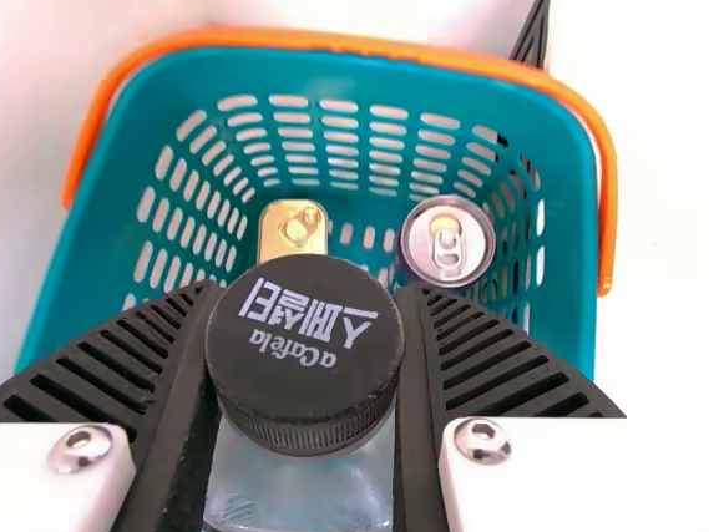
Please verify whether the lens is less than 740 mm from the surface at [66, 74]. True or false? True.
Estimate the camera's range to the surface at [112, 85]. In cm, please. It's 25.3 cm away.
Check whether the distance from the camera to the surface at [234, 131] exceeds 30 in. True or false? False.
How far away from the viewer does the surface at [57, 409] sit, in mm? About 78 mm from the camera.
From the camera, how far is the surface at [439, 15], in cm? It's roughly 42.1 cm from the lens.
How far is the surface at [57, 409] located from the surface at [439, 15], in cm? roughly 43.9 cm
